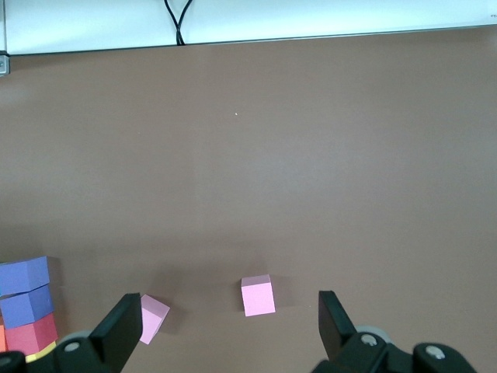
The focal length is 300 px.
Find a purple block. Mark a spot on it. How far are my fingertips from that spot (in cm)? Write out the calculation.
Where the fingertips would meet: at (230, 297), depth ≈ 16.4 cm
Purple block: at (256, 287), depth ≈ 59.7 cm
Forward = object depth - fingertip depth = 59.7 - 16.4 = 43.3 cm
Right of the fingertips ≈ 2.3 cm
Down from the fingertips ≈ 13.9 cm
Distance = √(forward² + right² + down²) = √(43.3² + 2.3² + 13.9²) = 45.5 cm
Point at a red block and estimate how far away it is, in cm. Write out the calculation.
Pixel: (29, 338)
Opposite edges: (28, 324), (38, 352)
Span in the image = √((38 - 28)² + (352 - 324)²) = 30 px
Real span ≈ 6.0 cm
Depth = focal length × real span / span in the image = 300 × 6.0 / 30 = 60.0 cm
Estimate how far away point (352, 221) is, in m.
0.658
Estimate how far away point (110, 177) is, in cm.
66.7
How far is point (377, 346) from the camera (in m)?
0.100
